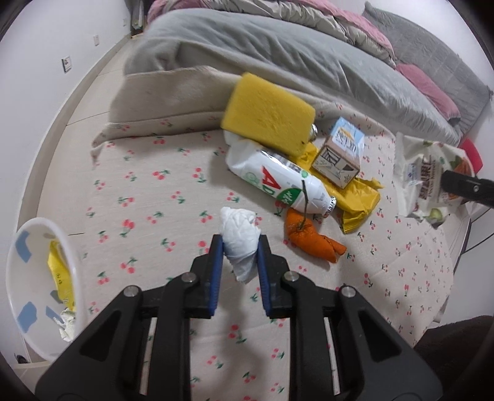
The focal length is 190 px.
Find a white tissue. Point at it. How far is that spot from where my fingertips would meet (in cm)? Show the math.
Where the fingertips would meet: at (238, 243), depth: about 13.1 cm
White tissue: at (240, 234), depth: about 11.0 cm
Forward = object depth - fingertip depth = 11.0 - 13.1 = -2.1 cm
Right of the fingertips: about 0.1 cm
Down from the fingertips: about -1.1 cm
Straight-line distance = sqrt(forward^2 + right^2 + down^2) = sqrt((-2.1)^2 + 0.1^2 + (-1.1)^2) = 2.4 cm
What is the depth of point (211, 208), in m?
0.178
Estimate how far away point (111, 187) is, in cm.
16.8
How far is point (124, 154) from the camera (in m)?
0.189
